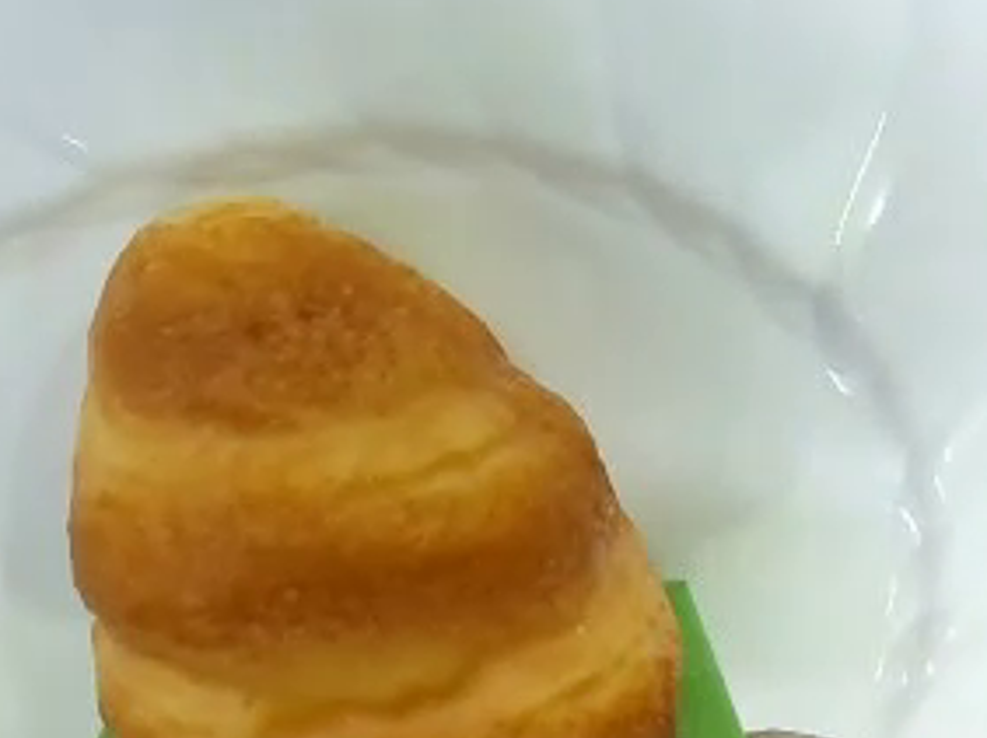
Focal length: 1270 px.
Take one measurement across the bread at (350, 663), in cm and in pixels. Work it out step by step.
Real size ≈ 5.4 cm
Edge pixels: (100, 707), (669, 607)
Size in the image = √((669 − 100)² + (707 − 607)²) = 578 px
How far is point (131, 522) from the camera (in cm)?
10.4
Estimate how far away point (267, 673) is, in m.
0.103
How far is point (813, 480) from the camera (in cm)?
13.3
